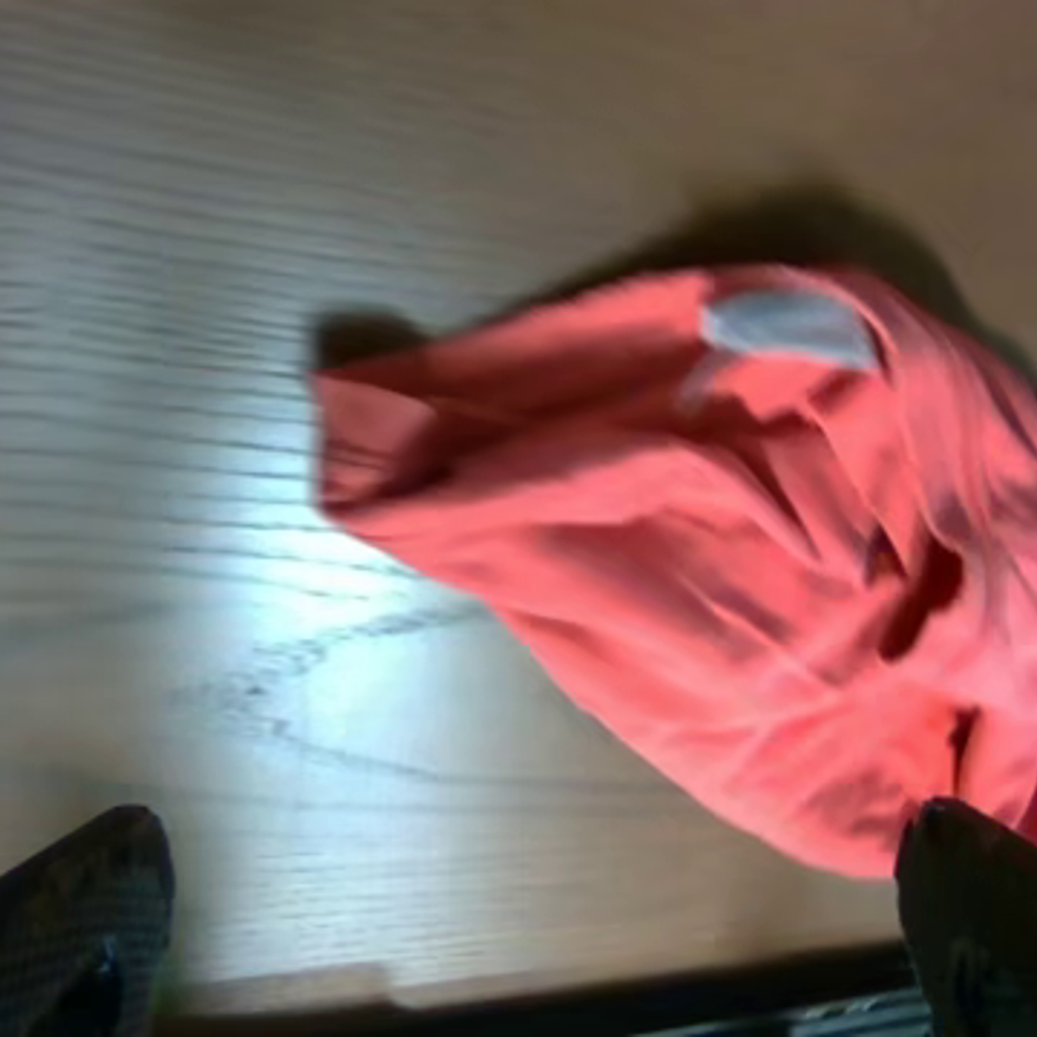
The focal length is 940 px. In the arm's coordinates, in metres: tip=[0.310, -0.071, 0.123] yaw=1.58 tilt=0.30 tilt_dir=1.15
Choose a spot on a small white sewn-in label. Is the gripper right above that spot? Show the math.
Small white sewn-in label: pixel (756, 321)
Going straight down, the gripper lands at: (366, 346)
Error right in the picture ≈ 0.081 m
Error up in the picture ≈ 0.006 m
Picture right, in the arm's axes = (cos(yaw), sin(yaw)) = (cos(1.58), sin(1.58)) = (-0.009, 1.000)
Picture up, in the arm's axes = (-sin(yaw), cos(yaw)) = (-1.000, -0.009)
Move = error right · picture right + error up · picture up = 0.081 · (-0.009, 1.000) + 0.006 · (-1.000, -0.009) = (-0.007, 0.081) m
Target = tip + move = (0.310, -0.071) + (-0.007, 0.081) = (0.303, 0.010) m
Length of the move = √((-0.007)² + 0.081²) = 0.081 m
Lined up (within 0.02 m)? 0.081 ≥ 0.02, so no
